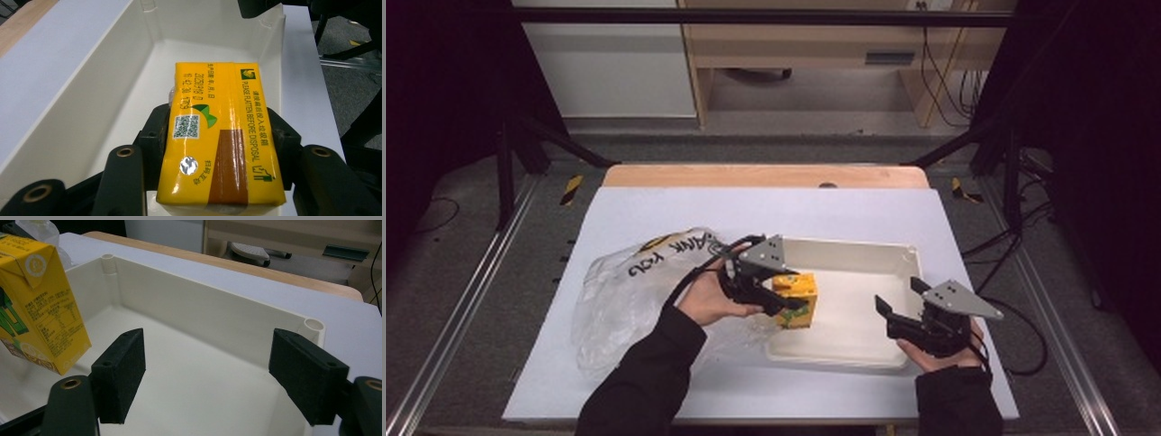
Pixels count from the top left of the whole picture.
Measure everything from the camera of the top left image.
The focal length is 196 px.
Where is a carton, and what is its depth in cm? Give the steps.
Pixel: (216, 145)
Edge pixels: (168, 132), (270, 134)
Size in pixels = sqrt((270 - 168)**2 + (134 - 132)**2) = 102 px
True size ~ 4.3 cm
Depth = focal length * true size / size in pixels = 196 * 4.3 / 102 = 8.3 cm
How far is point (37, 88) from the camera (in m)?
0.276
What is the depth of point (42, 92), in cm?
27.2
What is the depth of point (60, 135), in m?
0.173
